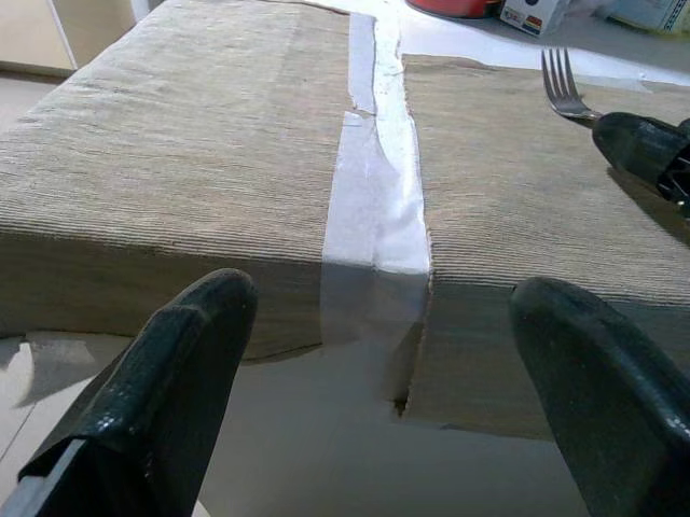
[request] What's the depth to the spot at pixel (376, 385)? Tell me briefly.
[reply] About 28.3 centimetres.
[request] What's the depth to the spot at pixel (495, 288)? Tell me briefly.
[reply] About 18.1 centimetres.
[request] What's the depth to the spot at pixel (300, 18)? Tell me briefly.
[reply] About 37.7 centimetres.
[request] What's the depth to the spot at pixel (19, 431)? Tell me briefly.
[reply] About 88.4 centimetres.
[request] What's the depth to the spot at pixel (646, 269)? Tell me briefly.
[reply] About 19.1 centimetres.
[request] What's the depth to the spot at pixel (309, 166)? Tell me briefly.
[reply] About 22.4 centimetres.
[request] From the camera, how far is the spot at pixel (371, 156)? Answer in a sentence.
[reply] I'd say 23.6 centimetres.
